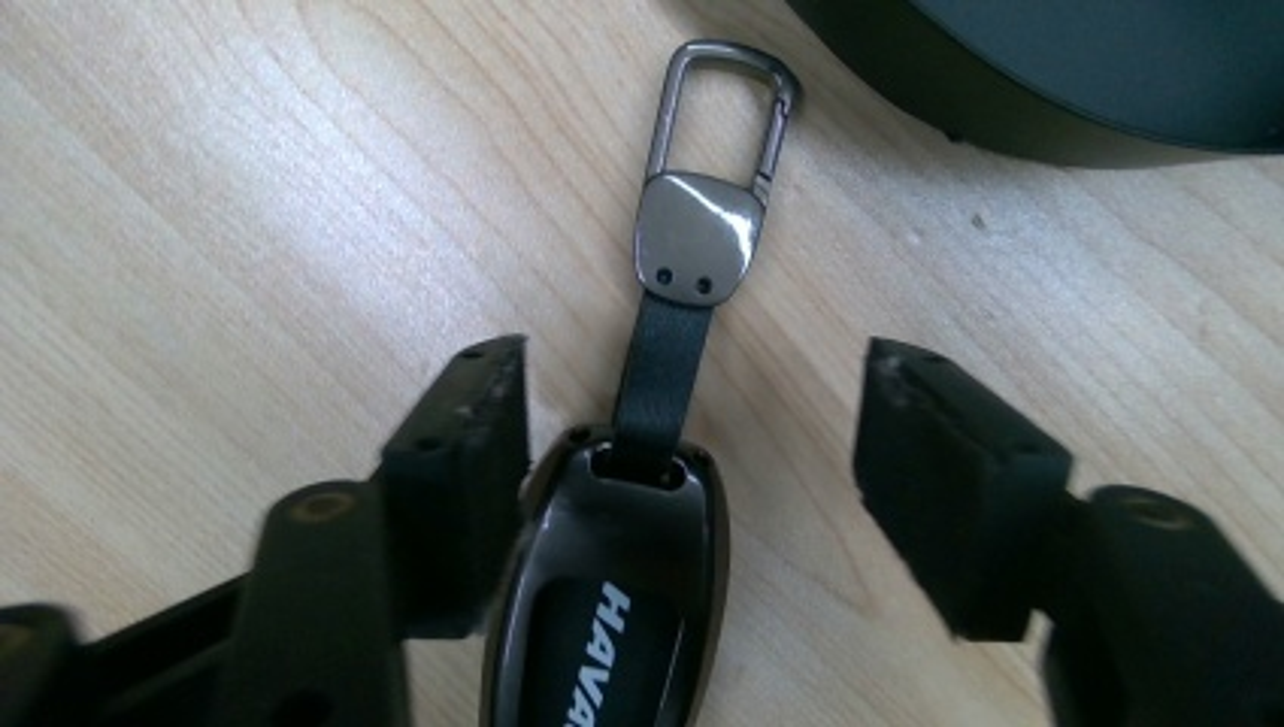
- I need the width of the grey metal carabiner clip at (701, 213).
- 2.1 centimetres
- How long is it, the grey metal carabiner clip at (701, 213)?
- 4.3 centimetres
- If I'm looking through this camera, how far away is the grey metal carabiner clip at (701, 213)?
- 10.7 centimetres
